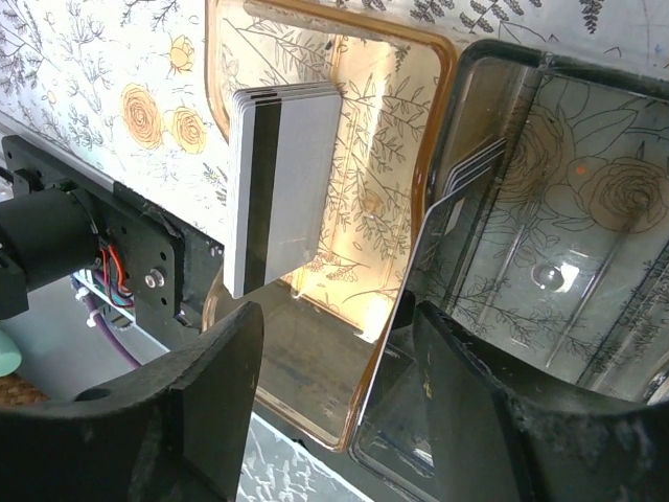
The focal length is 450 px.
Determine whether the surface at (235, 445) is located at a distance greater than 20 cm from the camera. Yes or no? No
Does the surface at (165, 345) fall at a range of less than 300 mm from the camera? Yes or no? No
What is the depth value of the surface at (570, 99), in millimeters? 150
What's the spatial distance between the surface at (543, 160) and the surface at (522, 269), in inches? 1.8
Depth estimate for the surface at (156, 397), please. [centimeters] 7.2
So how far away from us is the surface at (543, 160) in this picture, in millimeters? 162
